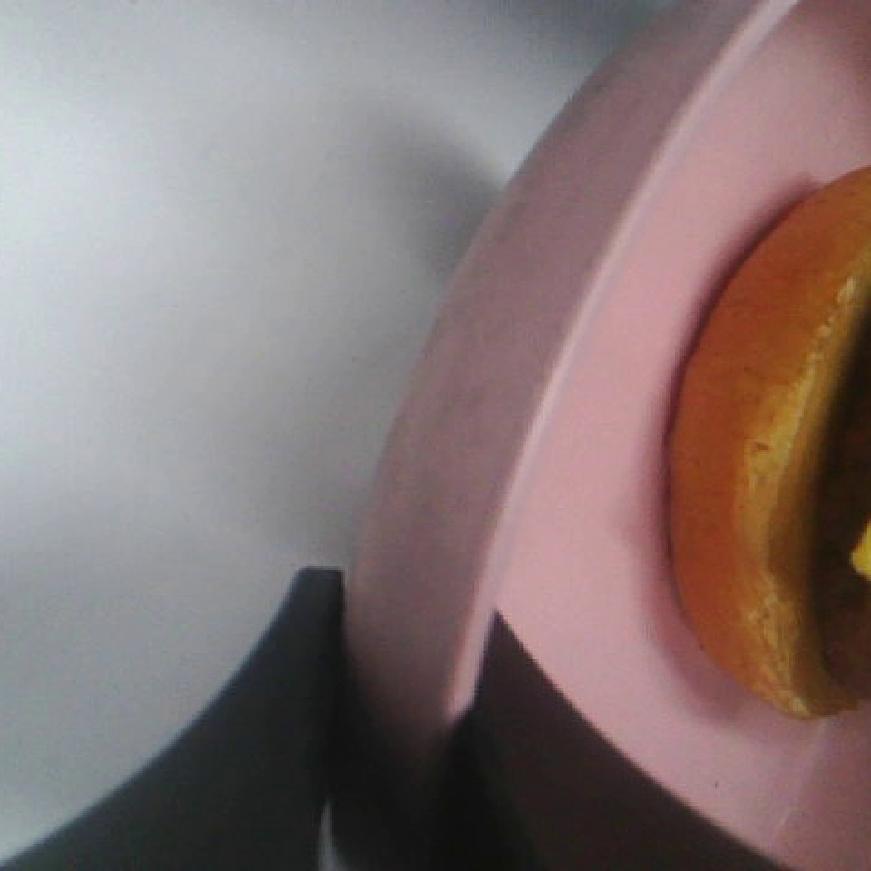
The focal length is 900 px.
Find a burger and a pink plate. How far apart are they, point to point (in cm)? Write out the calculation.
Burger: at (781, 490), depth: about 14.1 cm
Pink plate: at (563, 472), depth: about 14.0 cm
Gap in the image plane: about 3.3 cm
Depth gap = 14.1 - 14.0 = 0.1 cm
Distance = sqrt(gap in the image plane^2 + depth gap^2) = sqrt(3.3^2 + 0.1^2) = 3.3 cm
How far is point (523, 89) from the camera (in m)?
0.264
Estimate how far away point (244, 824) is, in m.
0.063
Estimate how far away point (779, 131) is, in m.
0.149
